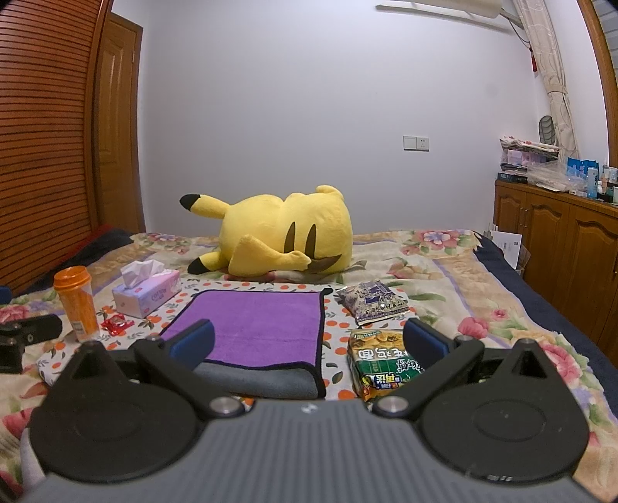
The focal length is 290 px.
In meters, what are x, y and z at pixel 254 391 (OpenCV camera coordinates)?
(-0.072, 0.176, 0.333)

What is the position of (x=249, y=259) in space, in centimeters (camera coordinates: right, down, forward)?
(-15.4, 1.3, 70.8)

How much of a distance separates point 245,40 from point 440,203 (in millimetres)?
1719

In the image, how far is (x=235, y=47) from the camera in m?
1.527

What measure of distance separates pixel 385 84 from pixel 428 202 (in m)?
0.808

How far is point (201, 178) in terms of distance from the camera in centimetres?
183.0

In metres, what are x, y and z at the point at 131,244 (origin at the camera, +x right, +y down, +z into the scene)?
(-0.699, -0.038, 0.963)

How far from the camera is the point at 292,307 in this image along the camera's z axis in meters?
0.575

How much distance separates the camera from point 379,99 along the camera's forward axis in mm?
1564

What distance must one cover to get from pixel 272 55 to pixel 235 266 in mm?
1556

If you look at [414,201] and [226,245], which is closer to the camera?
[226,245]

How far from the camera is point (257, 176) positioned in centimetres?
179.2

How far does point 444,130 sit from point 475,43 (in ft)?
2.516

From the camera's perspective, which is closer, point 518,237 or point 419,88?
point 518,237

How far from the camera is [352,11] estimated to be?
4.533ft

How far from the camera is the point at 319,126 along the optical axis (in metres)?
1.659

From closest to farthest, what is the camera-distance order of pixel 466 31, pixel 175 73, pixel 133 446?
pixel 133 446 < pixel 466 31 < pixel 175 73

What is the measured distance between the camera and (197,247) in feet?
3.420

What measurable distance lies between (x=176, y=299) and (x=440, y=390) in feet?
2.130

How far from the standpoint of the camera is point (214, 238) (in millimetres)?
1157

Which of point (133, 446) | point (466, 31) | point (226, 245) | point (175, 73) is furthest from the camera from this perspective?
point (175, 73)

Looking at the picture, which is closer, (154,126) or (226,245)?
(226,245)

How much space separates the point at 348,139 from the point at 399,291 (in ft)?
4.253
